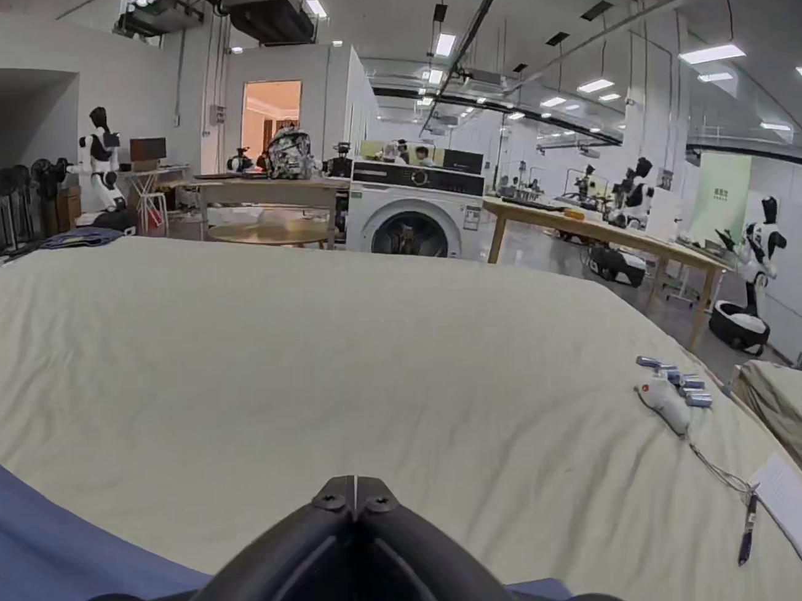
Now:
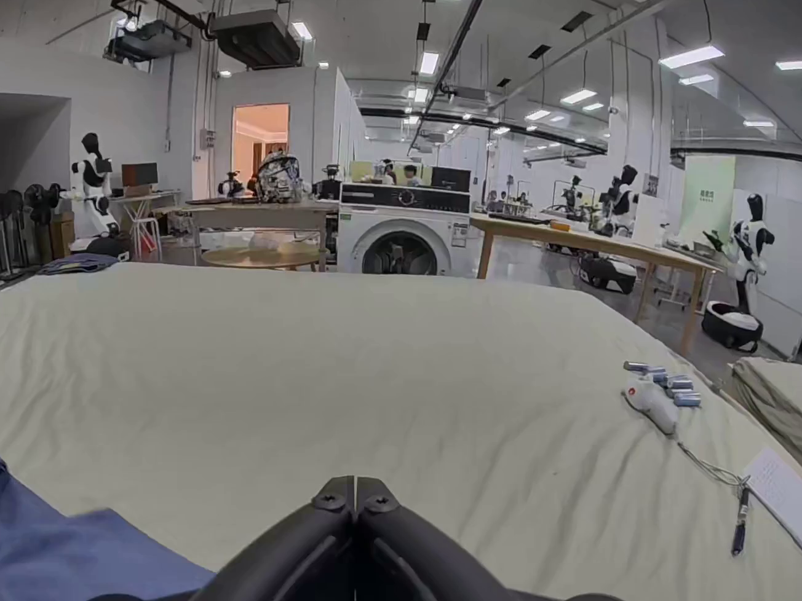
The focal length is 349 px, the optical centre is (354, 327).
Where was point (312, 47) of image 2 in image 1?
[326, 25]
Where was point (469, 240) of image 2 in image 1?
[481, 223]
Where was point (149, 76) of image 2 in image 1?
[160, 51]
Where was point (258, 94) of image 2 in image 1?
[270, 70]
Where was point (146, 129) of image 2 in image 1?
[155, 104]
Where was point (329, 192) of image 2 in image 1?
[340, 170]
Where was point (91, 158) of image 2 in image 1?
[99, 132]
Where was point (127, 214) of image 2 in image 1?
[134, 189]
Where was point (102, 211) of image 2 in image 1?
[109, 186]
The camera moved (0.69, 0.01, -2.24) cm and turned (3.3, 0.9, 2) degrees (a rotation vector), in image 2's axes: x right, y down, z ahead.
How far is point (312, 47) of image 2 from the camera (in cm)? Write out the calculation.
Match in image 1: (326, 25)
Lens distortion: too large to triangulate
Depth ≈ 677.6 cm
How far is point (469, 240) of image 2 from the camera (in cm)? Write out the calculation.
Match in image 1: (481, 223)
Lens distortion: too large to triangulate
Depth ≈ 150.8 cm
